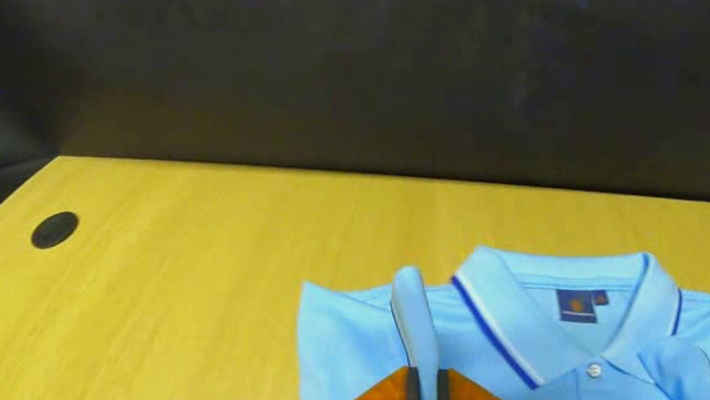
the depth at the light blue polo shirt at (599, 380), in millimetres? Leave out the unit. 164
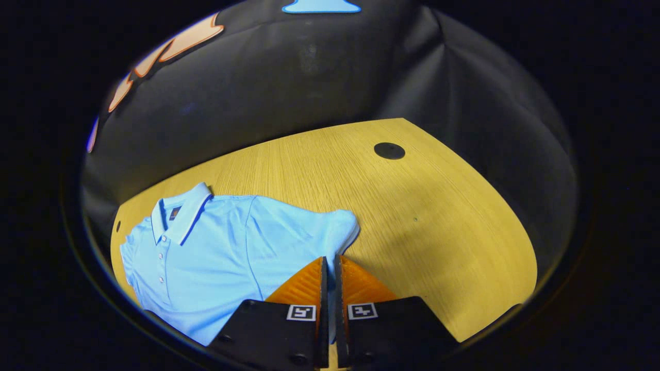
the depth at the wooden table at (423, 217), in millimetres? Leave out the unit. 169
